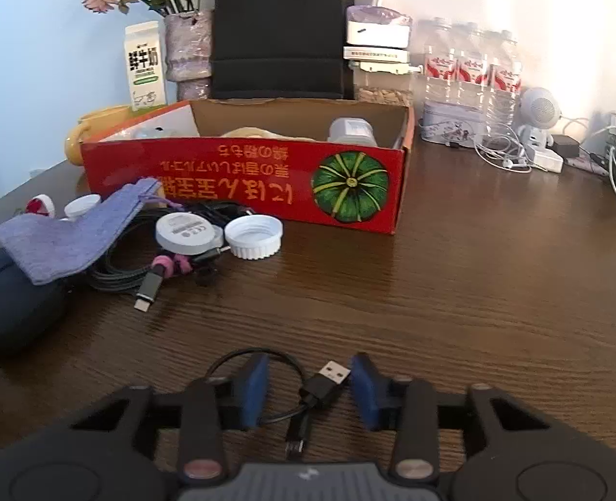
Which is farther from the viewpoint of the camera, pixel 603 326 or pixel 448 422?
pixel 603 326

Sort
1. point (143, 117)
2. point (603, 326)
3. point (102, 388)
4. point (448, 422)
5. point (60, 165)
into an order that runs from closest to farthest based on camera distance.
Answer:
point (448, 422) < point (102, 388) < point (603, 326) < point (143, 117) < point (60, 165)

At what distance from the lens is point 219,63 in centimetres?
62.1

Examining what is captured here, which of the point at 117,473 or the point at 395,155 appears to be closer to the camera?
the point at 117,473

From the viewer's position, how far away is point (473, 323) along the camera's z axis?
0.658ft

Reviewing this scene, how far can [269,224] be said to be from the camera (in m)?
0.264

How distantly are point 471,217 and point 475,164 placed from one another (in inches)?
7.66

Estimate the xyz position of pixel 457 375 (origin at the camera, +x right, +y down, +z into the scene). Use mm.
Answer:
(77, 64, 167)

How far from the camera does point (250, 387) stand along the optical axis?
96 mm

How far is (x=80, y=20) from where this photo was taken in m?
0.737

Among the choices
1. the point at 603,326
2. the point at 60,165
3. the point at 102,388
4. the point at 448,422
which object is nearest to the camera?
the point at 448,422

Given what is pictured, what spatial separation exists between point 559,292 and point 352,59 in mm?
458

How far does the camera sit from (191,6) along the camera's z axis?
1.839 feet

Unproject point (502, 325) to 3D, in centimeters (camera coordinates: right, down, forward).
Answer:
(12.1, 4.5, 19.8)

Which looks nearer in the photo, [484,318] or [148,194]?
[484,318]

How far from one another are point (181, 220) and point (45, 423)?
0.524 feet

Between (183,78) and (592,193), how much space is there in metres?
0.762

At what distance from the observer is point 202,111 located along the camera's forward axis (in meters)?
0.508

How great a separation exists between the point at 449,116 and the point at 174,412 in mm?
584

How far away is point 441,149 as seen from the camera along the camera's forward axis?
52.5 centimetres

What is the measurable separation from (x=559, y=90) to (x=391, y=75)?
36.4 centimetres

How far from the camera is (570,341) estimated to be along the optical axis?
0.182 meters

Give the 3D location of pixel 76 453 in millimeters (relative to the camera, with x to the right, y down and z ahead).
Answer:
(-44, 37, 49)
